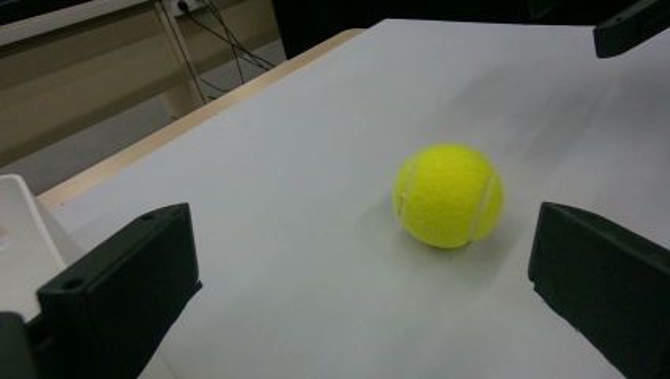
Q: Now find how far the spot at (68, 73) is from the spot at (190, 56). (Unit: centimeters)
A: About 42.0 centimetres apart.
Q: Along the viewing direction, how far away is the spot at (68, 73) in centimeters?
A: The spot at (68, 73) sits about 119.9 centimetres away.
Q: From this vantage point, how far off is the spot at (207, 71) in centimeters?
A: About 148.0 centimetres.
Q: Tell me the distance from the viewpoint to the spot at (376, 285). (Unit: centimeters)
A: Roughly 22.2 centimetres.
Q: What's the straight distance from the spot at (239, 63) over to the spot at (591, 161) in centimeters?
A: Looks like 152.0 centimetres.
